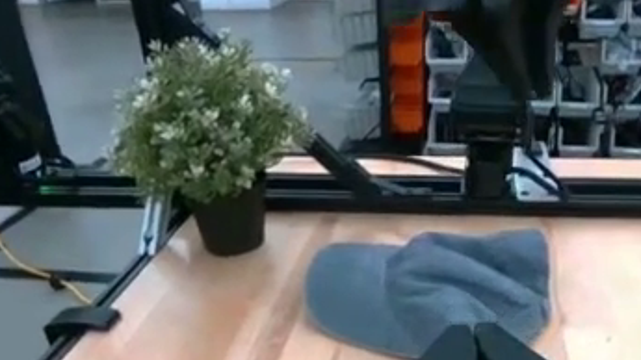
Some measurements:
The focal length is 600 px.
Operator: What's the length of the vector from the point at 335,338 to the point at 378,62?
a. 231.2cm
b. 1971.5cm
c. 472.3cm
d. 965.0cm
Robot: a
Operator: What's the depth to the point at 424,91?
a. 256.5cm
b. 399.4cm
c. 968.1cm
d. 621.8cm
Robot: a
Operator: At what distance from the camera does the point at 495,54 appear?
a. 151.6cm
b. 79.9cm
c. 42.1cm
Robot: c
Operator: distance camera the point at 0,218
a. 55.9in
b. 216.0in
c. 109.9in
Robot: c
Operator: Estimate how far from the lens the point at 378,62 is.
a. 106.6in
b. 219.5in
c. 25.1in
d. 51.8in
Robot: a
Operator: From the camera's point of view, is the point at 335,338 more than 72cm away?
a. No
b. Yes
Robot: a
